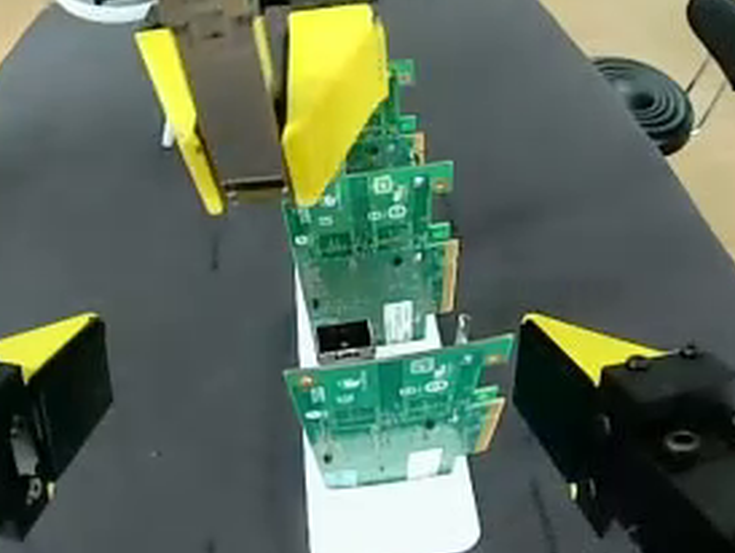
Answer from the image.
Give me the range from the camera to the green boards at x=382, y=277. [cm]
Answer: 24.9
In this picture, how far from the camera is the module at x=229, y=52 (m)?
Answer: 0.081
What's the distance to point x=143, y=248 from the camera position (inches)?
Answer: 15.1
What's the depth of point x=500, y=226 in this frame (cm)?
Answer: 37.8
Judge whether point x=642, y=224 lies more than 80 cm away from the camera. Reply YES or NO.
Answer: NO
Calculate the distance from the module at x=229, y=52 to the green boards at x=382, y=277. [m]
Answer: 0.174
